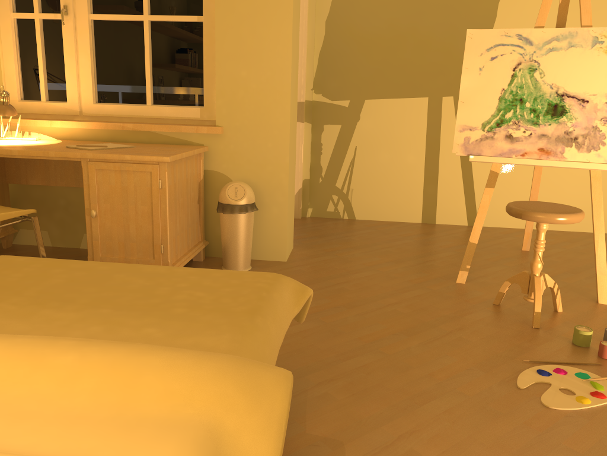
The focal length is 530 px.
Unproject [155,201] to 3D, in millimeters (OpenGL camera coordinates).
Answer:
(-751, 134, -2668)

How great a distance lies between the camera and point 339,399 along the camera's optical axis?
183cm

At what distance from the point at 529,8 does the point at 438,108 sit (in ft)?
3.34

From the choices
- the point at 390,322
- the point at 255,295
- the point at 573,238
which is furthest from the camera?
the point at 573,238

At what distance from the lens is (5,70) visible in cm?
344

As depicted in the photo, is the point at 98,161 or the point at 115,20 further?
the point at 115,20

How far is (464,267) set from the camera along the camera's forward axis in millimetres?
3080

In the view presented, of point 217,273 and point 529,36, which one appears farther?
point 529,36

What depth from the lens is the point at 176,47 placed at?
3314 millimetres

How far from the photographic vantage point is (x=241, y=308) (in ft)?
4.89

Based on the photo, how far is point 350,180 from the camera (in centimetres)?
463

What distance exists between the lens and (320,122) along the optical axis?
454cm

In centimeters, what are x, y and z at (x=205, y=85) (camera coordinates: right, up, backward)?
(-62, 90, -332)

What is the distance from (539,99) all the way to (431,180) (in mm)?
1711

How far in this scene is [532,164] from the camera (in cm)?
287

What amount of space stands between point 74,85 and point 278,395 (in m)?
3.04

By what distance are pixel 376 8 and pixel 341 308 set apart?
277 cm

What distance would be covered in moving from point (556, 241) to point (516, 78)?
174 centimetres

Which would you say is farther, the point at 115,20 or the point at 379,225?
the point at 379,225

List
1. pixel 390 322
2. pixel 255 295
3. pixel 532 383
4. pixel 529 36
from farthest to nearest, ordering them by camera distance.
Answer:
pixel 529 36 → pixel 390 322 → pixel 532 383 → pixel 255 295

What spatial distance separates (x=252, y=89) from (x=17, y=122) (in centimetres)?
152

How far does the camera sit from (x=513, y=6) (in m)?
4.17

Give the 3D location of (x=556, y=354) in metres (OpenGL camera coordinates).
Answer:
(1.07, -0.54, -2.22)
